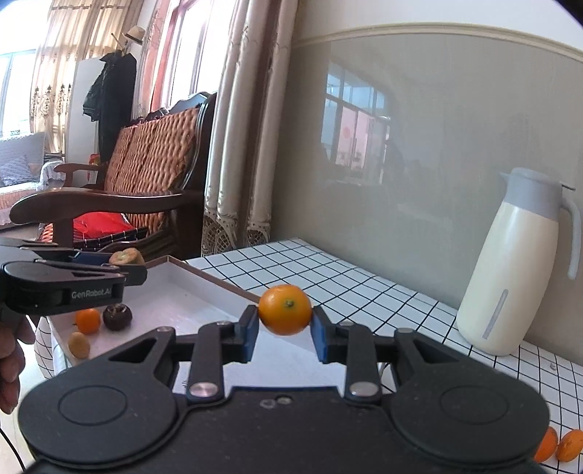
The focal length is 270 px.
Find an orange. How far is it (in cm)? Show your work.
Pixel: (284, 306)
Opposite edges: (268, 290), (302, 329)
Apparent size = sqrt((302 - 268)^2 + (329 - 290)^2) = 52 px
Actual size ≈ 2.7 cm
Distance = focal length * actual size / apparent size = 270 * 2.7 / 52 = 14.0 cm
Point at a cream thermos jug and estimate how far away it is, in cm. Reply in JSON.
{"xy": [509, 282], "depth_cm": 27.4}
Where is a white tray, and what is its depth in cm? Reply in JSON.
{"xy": [181, 296], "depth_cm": 36.9}
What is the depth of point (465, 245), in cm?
42.0
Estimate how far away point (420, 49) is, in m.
0.399
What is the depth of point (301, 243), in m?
0.668
